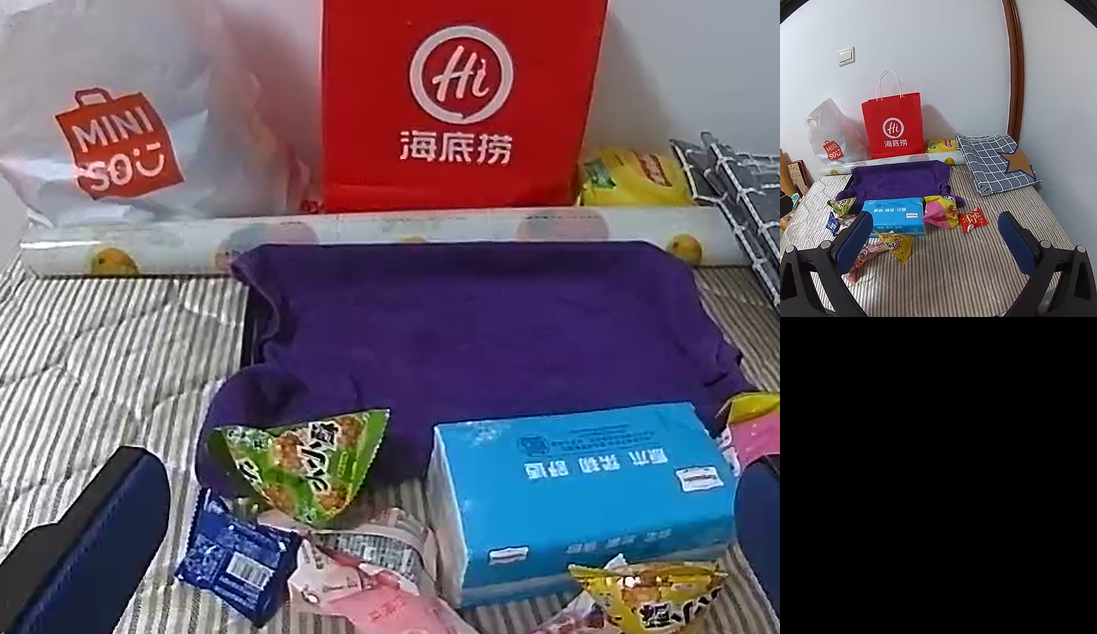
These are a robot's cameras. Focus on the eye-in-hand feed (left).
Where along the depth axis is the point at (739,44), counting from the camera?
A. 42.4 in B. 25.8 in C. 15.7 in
B
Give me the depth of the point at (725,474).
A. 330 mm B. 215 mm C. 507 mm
A
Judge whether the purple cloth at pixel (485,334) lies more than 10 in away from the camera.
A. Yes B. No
A
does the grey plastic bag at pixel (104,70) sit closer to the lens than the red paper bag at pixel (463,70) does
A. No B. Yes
B
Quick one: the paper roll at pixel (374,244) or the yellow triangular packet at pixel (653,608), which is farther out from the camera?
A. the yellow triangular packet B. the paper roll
B
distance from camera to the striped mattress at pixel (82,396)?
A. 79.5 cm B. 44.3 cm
B
